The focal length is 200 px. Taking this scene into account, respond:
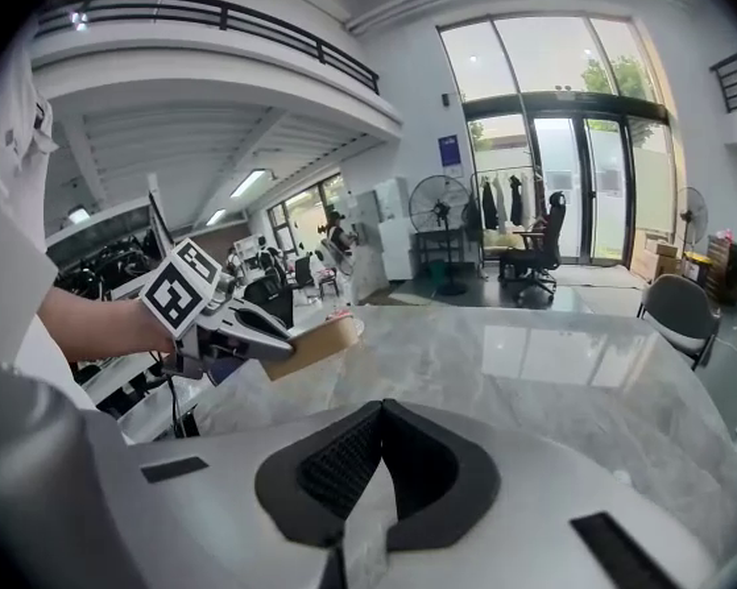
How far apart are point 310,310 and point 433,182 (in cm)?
321.9

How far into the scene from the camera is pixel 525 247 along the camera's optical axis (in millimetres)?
2129

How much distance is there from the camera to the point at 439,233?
3101 mm

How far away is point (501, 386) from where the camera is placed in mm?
306

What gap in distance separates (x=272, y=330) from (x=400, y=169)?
3776mm

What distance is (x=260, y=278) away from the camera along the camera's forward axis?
1388 mm

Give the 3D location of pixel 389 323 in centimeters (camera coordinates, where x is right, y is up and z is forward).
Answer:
(6.7, -9.2, 62.5)

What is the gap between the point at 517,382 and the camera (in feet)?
0.98

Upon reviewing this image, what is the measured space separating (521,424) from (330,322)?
0.34 m

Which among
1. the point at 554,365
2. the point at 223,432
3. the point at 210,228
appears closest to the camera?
the point at 554,365

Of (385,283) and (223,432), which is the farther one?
(385,283)

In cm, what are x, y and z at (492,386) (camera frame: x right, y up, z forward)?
(23.1, -17.2, 31.2)

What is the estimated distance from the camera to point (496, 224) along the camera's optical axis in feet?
8.67

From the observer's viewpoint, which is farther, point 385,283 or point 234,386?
point 385,283

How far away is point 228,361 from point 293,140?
11.400 ft

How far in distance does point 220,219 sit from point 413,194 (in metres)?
5.22

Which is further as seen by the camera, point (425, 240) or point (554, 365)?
point (425, 240)

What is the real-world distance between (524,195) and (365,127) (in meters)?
2.47

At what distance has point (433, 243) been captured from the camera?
3256 mm

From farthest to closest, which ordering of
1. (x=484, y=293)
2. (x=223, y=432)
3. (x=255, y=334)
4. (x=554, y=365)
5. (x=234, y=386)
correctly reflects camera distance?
1. (x=484, y=293)
2. (x=234, y=386)
3. (x=223, y=432)
4. (x=554, y=365)
5. (x=255, y=334)

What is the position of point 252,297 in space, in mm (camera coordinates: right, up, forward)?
(-852, -13, 1367)

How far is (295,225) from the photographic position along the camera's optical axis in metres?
5.17

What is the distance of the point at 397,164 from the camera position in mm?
3194
